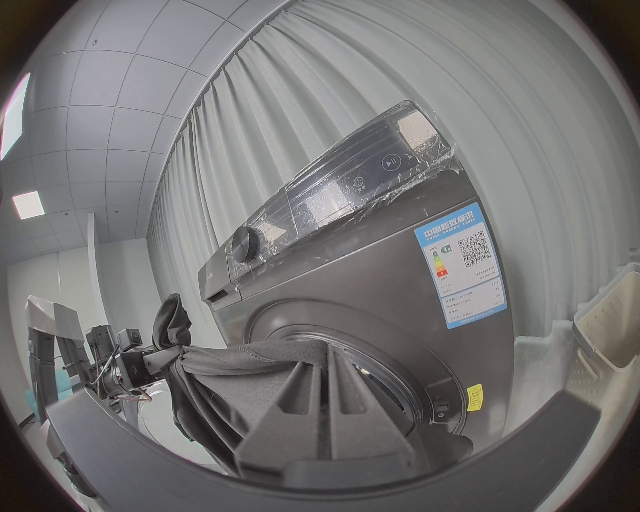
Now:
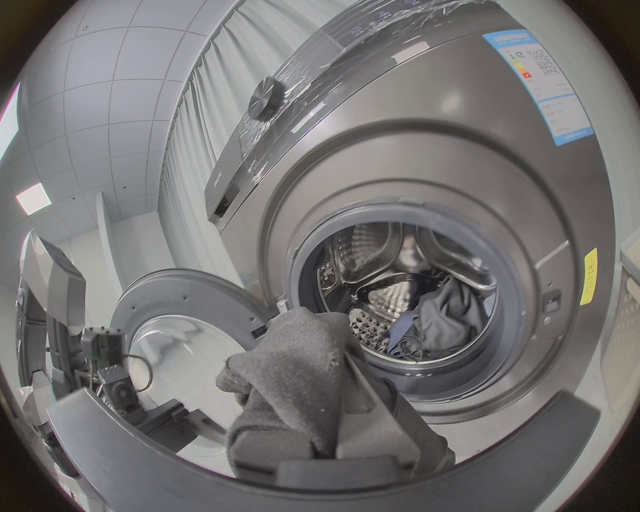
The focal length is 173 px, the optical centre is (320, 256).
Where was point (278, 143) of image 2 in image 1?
[255, 282]
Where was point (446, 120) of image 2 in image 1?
[361, 308]
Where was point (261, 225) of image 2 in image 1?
[245, 324]
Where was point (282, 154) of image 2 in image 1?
[258, 291]
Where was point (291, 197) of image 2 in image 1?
[266, 316]
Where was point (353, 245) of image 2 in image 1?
hidden
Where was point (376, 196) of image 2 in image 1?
[318, 336]
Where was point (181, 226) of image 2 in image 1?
[169, 259]
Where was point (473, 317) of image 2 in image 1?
hidden
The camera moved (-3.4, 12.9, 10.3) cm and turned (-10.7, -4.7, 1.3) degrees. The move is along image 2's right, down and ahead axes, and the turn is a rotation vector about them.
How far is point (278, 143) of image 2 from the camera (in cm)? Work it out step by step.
Same point in image 1: (255, 282)
Lens distortion: too large to triangulate
Depth by eye ≈ 18.2 cm
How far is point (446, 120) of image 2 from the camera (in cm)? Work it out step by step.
Same point in image 1: (361, 308)
Lens distortion: too large to triangulate
Depth by eye ≈ 9.3 cm
